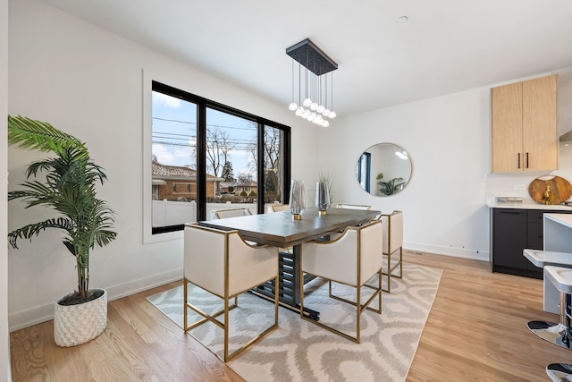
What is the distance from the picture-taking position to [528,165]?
313cm

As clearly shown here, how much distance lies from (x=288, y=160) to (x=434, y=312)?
339cm

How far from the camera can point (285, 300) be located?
2182mm

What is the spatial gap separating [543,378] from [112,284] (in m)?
3.32

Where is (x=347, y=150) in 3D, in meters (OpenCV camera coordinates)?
(1.30, -0.86, 5.02)

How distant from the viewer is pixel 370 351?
1580 mm

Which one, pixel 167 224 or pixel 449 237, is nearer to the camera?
pixel 167 224

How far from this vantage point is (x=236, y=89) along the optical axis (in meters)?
3.57

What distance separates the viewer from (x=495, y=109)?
3.35 meters

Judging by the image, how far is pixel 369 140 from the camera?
470cm

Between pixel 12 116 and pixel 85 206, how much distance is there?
2.75 ft

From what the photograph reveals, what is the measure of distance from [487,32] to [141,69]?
3516 mm

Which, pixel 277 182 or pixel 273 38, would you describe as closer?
pixel 273 38

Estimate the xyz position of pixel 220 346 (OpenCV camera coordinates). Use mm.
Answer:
(-455, 1078, 1634)

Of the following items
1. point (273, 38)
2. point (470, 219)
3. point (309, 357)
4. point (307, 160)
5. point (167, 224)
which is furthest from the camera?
point (307, 160)

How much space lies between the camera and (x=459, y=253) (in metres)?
3.78

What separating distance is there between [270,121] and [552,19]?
344 cm

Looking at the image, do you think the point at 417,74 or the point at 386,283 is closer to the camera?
the point at 386,283

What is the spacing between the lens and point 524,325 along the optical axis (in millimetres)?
1877

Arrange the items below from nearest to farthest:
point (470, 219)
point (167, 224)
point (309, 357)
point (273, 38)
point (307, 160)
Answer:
point (309, 357)
point (273, 38)
point (167, 224)
point (470, 219)
point (307, 160)

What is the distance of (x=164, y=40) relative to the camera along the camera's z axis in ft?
8.01

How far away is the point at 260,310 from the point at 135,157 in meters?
2.00

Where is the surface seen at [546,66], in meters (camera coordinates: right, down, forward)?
(3.27, -1.56, 2.96)
